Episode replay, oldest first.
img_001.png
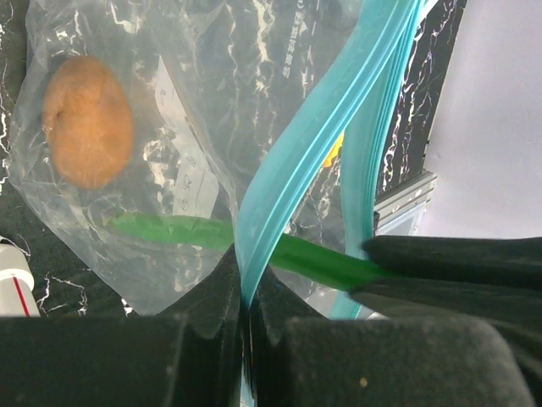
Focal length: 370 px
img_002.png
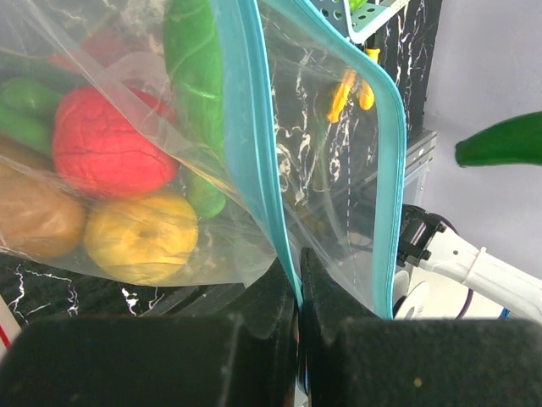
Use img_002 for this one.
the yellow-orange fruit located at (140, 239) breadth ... 69 millimeters
